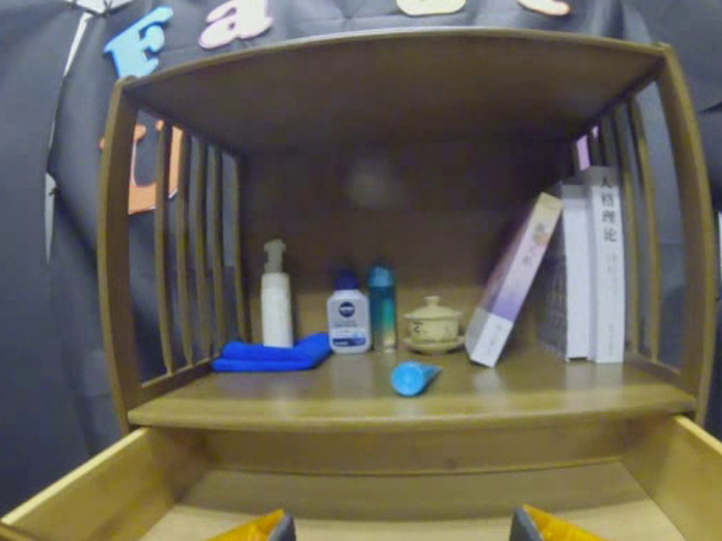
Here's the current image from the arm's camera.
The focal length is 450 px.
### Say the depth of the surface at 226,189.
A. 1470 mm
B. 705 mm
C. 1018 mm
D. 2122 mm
B. 705 mm

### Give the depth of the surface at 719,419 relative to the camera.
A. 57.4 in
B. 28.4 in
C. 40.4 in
B. 28.4 in

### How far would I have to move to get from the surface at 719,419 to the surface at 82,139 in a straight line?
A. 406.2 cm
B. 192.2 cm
B. 192.2 cm

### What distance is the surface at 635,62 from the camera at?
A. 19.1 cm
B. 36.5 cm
B. 36.5 cm

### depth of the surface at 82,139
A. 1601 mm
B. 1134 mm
B. 1134 mm

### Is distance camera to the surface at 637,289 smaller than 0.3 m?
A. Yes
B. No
B. No

